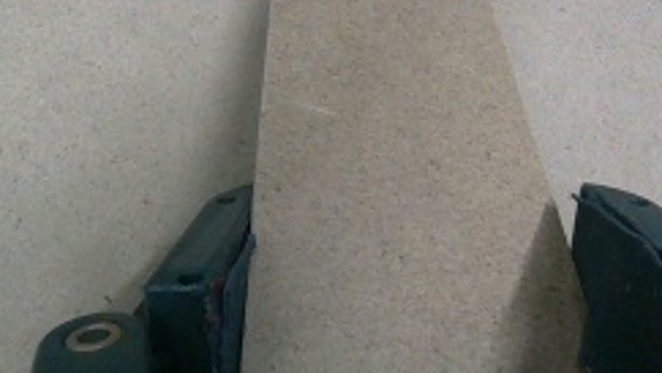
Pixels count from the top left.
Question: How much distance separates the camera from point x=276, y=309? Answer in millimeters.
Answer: 85 millimeters

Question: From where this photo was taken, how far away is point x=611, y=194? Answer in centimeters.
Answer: 8.9 centimeters

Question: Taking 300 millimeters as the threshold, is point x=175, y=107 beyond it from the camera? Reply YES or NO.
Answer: NO

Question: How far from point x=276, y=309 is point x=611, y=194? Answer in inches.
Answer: 2.1 inches

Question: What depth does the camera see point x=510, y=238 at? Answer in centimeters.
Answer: 9.0 centimeters

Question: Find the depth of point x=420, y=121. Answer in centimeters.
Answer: 9.9 centimeters

